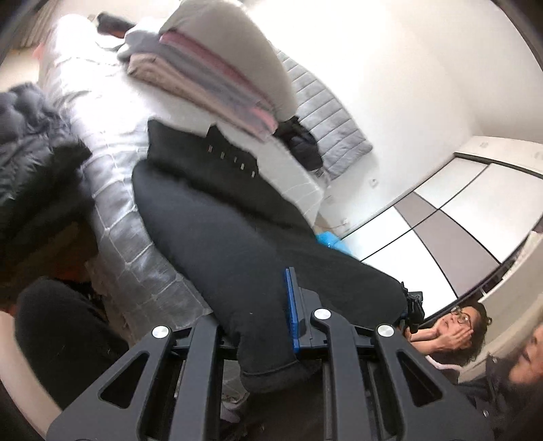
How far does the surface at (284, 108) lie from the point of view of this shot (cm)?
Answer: 107.8 cm
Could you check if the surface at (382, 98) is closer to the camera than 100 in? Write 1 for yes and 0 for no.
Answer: 1
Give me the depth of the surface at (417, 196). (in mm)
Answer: 1804 mm
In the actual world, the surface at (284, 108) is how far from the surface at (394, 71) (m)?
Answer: 1.693 m
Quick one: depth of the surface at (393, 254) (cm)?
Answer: 147.2 cm
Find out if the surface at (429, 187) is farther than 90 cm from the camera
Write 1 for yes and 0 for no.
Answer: 1
